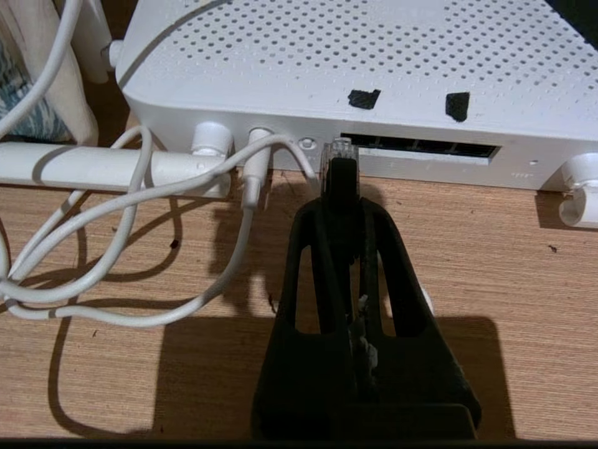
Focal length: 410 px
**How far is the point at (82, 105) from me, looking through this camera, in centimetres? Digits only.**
13.7

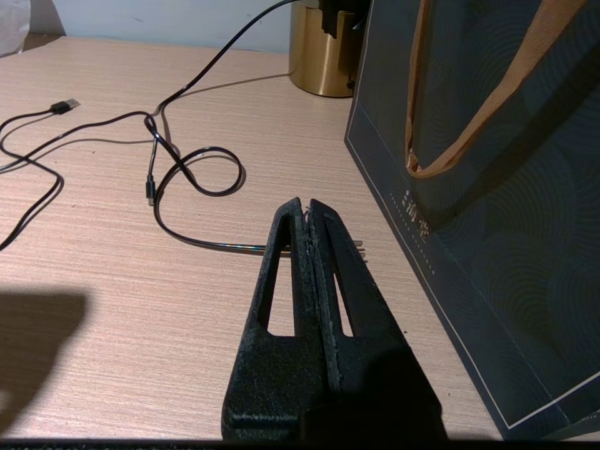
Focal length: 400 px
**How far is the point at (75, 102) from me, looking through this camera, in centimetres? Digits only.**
45.7

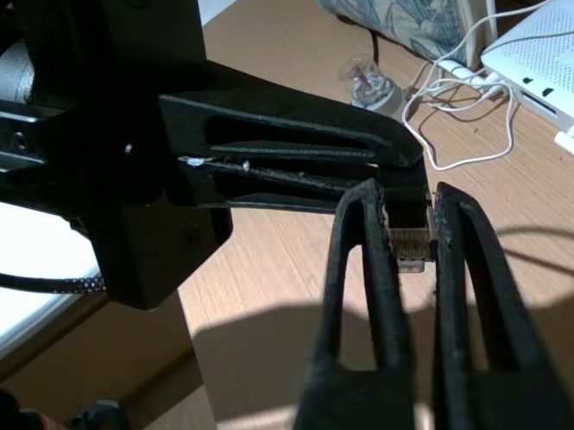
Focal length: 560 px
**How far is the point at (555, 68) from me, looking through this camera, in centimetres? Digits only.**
50.1

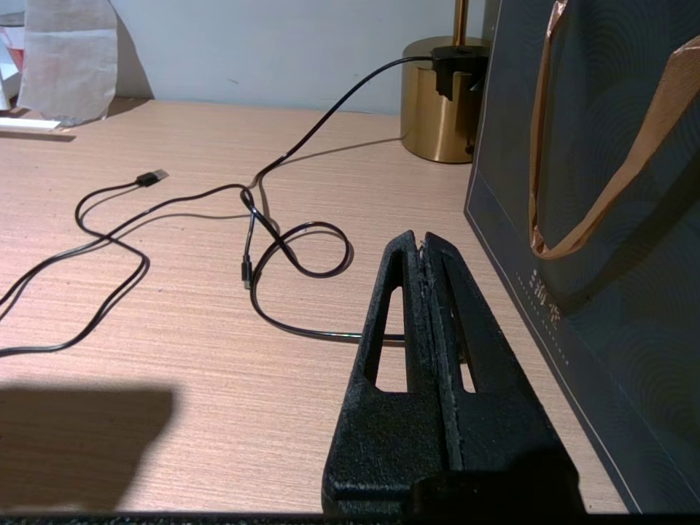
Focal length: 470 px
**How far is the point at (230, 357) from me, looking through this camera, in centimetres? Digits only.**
34.0

